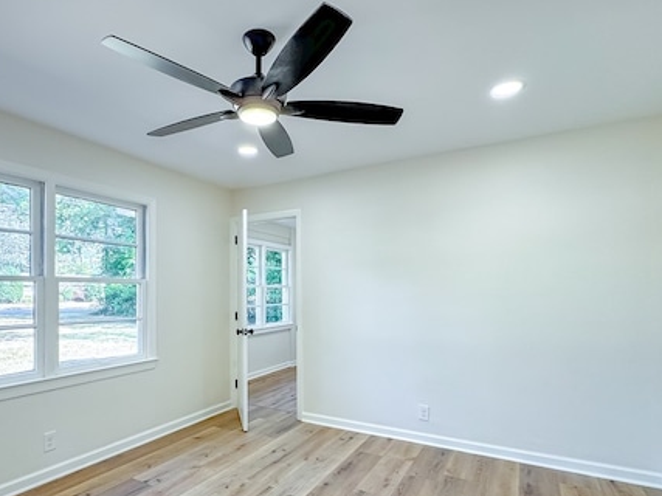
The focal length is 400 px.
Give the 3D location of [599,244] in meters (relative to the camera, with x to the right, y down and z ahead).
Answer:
(1.87, 0.00, 3.18)

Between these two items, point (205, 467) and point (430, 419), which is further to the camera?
point (430, 419)

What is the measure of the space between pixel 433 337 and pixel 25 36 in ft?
11.0

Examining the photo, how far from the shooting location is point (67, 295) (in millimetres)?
2846

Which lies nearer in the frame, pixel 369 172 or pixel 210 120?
pixel 210 120

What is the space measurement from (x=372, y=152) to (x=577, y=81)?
4.75 feet

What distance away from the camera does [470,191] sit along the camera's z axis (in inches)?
141

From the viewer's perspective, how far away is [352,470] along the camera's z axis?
9.53ft

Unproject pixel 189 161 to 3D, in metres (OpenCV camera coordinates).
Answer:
(-1.29, -0.76, 3.60)

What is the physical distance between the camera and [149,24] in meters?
1.80

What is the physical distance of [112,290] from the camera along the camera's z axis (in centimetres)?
323

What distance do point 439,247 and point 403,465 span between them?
1.81m

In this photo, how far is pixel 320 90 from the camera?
243 centimetres

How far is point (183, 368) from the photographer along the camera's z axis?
148 inches

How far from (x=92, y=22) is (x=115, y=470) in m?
2.85

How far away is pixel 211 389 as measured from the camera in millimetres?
4093

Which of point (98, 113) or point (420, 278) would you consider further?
point (420, 278)

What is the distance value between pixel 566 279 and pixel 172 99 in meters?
3.01

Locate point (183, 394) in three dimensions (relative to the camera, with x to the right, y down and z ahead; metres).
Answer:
(-1.47, 1.46, 3.72)

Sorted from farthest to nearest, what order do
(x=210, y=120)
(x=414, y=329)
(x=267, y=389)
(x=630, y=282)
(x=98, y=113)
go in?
(x=267, y=389) > (x=414, y=329) > (x=630, y=282) > (x=98, y=113) > (x=210, y=120)

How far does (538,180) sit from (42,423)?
13.3ft

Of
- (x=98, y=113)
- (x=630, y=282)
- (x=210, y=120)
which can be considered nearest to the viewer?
(x=210, y=120)

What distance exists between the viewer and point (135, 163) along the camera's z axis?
3429 millimetres
